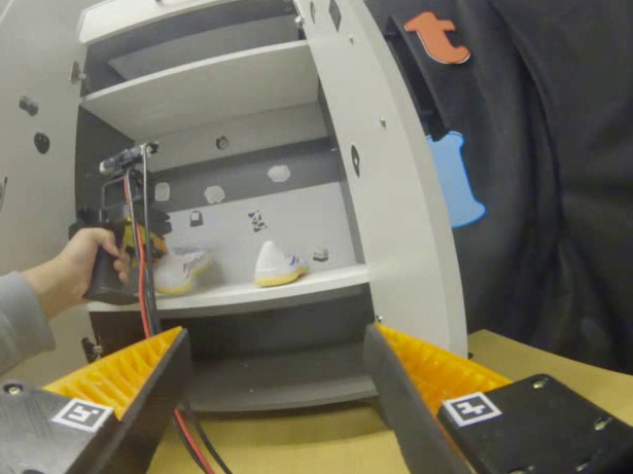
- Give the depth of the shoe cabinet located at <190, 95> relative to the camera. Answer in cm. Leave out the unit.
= 60.4
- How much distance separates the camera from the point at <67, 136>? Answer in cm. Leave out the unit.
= 44.7
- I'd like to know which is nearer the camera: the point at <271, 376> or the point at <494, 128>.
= point at <271, 376>
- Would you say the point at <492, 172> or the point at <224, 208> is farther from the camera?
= point at <492, 172>
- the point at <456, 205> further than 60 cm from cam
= yes
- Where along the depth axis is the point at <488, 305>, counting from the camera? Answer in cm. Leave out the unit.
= 93.5
